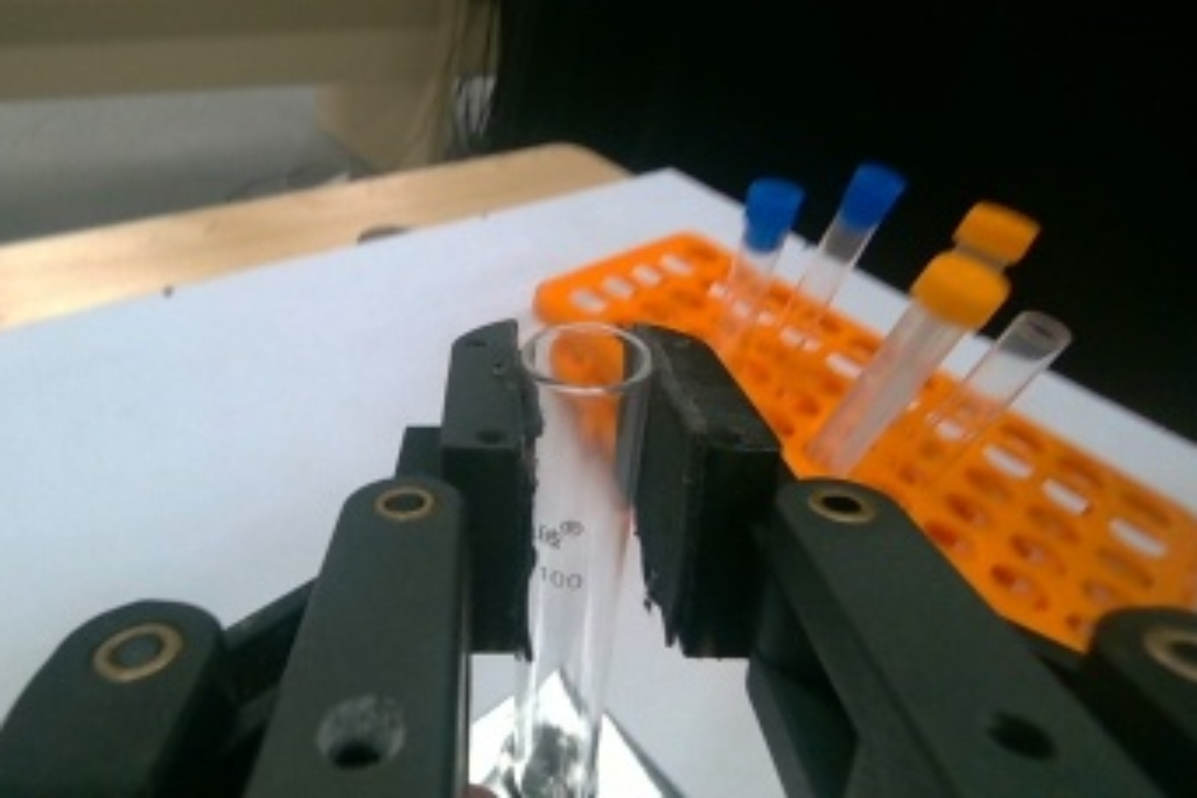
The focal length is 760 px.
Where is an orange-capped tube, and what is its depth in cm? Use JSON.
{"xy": [957, 295], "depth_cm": 20.5}
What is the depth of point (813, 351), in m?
0.32
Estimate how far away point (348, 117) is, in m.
2.05
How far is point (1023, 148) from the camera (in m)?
0.92
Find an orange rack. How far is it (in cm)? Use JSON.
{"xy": [1072, 544], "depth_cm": 25.6}
